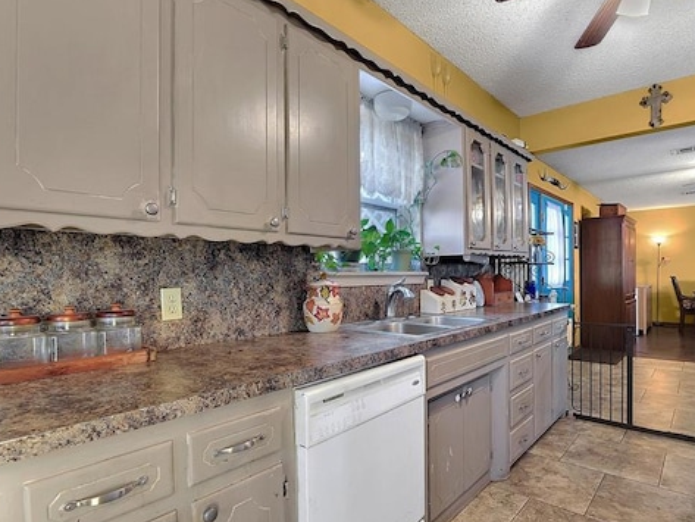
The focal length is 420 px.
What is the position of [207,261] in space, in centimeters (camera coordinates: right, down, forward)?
(-52, 0, 163)

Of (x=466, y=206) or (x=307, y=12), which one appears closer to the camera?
(x=307, y=12)

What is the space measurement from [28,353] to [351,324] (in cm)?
136

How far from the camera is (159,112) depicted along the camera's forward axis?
1225 millimetres

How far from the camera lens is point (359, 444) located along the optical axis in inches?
51.3

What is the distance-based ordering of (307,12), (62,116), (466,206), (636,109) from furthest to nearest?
(636,109)
(466,206)
(307,12)
(62,116)

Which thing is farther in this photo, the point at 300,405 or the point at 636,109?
the point at 636,109

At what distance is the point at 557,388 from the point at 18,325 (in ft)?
10.1

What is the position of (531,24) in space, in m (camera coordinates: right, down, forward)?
(1.12, -1.43, 2.45)

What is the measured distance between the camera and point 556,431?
284cm

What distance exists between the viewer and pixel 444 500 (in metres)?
1.82

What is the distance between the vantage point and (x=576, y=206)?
5992 millimetres

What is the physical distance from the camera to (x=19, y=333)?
1124 millimetres

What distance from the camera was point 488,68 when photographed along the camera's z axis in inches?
119

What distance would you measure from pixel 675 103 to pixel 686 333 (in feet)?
19.7

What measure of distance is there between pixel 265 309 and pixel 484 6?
6.79 ft

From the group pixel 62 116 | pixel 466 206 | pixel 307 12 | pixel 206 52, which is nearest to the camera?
pixel 62 116

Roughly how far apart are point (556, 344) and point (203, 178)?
8.77ft

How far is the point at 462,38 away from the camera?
2669 mm

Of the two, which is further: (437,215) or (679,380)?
(679,380)

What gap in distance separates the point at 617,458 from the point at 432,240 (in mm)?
1748

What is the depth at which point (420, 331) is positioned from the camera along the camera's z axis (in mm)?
2217

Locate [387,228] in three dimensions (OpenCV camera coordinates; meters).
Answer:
(0.24, -0.19, 2.44)
